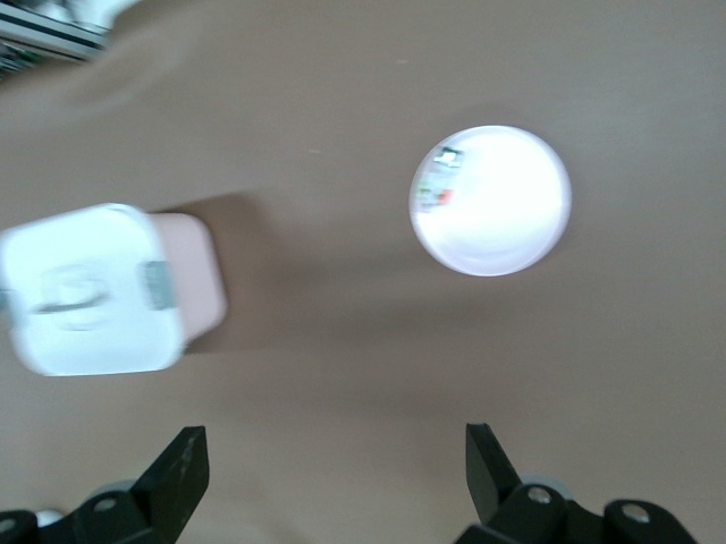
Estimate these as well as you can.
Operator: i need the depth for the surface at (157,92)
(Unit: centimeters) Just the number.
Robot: 70.2
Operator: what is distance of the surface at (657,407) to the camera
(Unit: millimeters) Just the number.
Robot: 532
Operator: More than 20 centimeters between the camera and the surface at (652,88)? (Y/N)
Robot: Y.
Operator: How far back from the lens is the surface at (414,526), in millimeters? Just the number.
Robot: 693
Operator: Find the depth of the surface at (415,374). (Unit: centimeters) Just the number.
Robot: 63.9
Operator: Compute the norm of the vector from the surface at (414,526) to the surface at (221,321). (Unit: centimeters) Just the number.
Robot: 45.9
